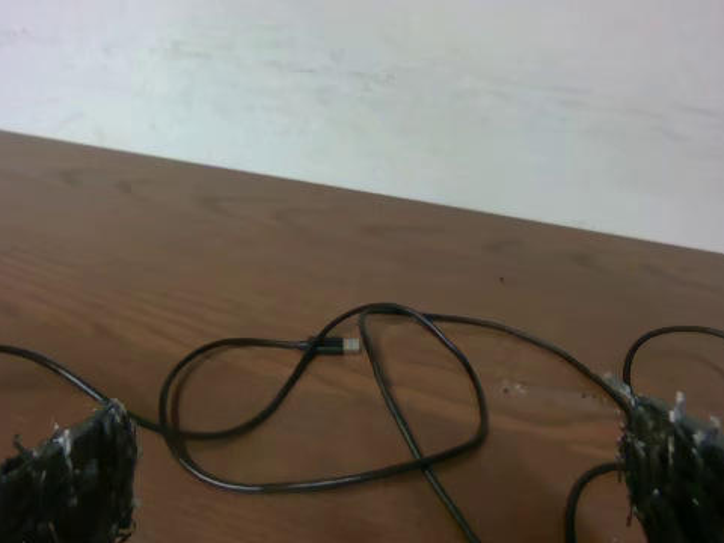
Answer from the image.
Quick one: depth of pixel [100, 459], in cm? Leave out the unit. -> 8.5
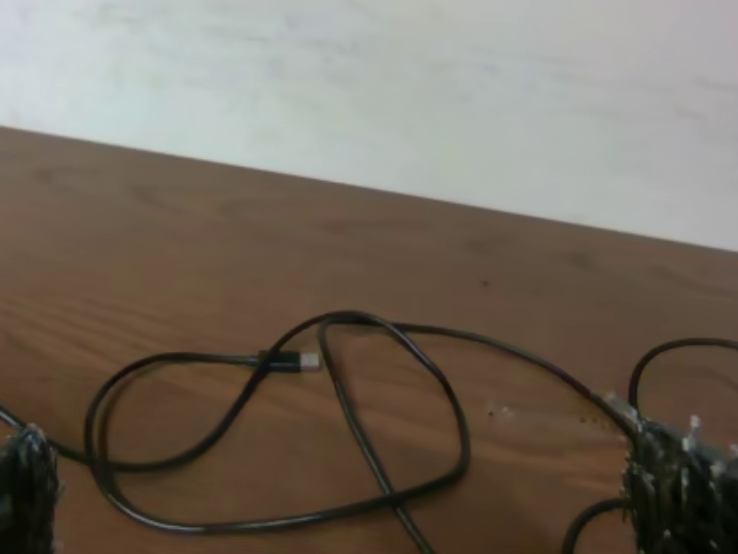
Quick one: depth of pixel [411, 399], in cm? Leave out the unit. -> 35.3
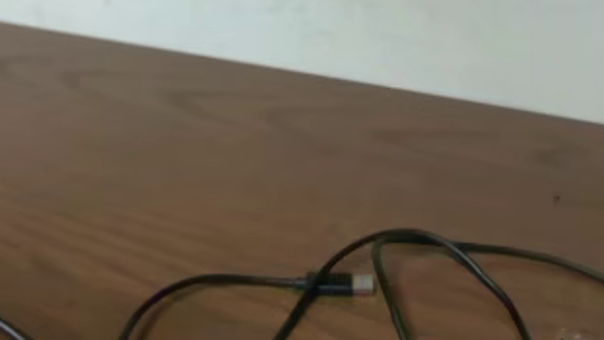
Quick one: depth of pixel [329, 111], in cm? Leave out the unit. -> 57.1
